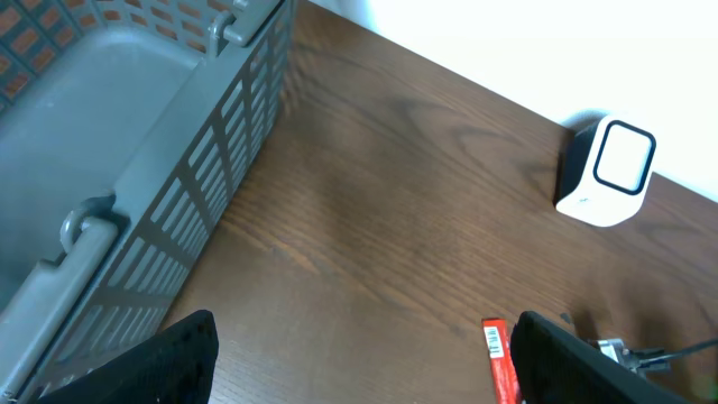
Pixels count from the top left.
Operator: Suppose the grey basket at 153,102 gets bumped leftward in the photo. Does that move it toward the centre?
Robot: no
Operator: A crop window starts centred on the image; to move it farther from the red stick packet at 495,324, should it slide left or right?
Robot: left
